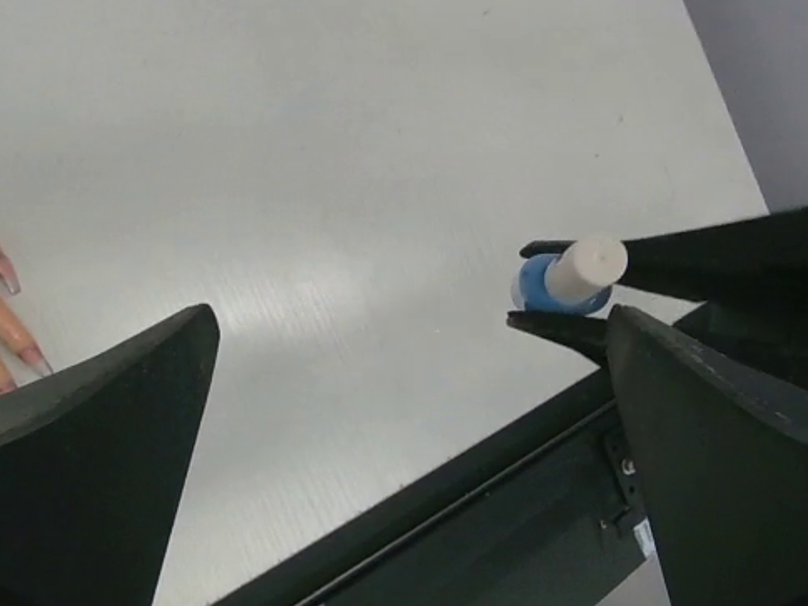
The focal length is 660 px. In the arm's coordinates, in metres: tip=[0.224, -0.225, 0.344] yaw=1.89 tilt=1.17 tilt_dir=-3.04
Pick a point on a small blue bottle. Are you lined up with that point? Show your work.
Small blue bottle: pixel (568, 282)
Going straight down, the gripper lands at: (197, 369)
Error right in the image ≈ 0.058 m
Error up in the image ≈ 0.015 m
Image right, in the arm's axes = (cos(yaw), sin(yaw)) = (cos(1.89), sin(1.89)) = (-0.314, 0.949)
Image up, in the arm's axes = (-sin(yaw), cos(yaw)) = (-0.949, -0.314)
Move = error right * image right + error up * image up = 0.058 * (-0.314, 0.949) + 0.015 * (-0.949, -0.314) = (-0.032, 0.050) m
New position = tip + move = (0.224, -0.225) + (-0.032, 0.050) = (0.192, -0.175) m
Distance to move = sqrt((-0.032)^2 + 0.050^2) = 0.059 m
Lined up (within 0.02 m)? 0.059 >= 0.02, so no
